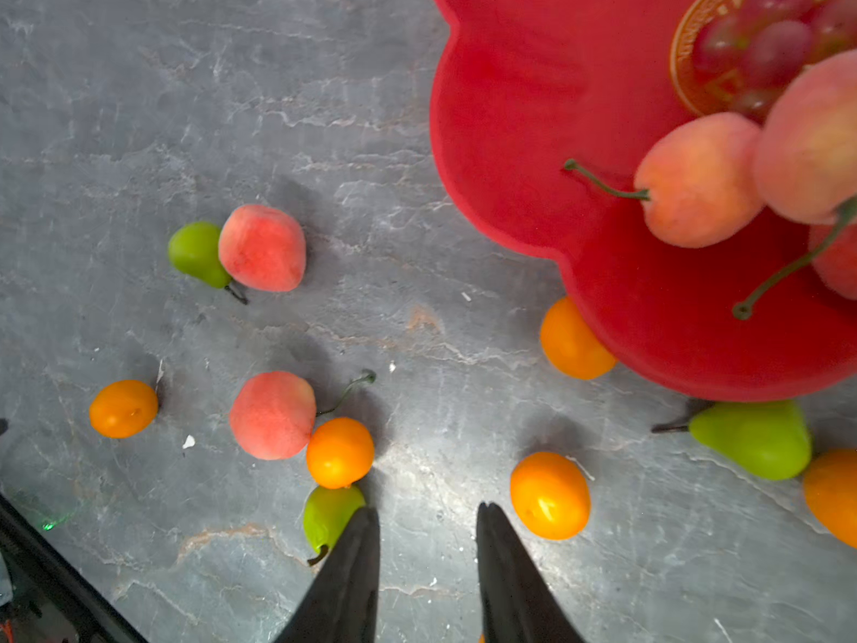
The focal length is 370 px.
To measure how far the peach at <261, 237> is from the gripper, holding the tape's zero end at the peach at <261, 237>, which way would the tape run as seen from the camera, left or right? Right.
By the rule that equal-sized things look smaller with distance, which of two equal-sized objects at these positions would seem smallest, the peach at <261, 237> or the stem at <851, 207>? The peach.
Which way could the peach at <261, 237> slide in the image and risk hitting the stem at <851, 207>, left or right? Right.
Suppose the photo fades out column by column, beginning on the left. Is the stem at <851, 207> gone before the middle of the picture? No.
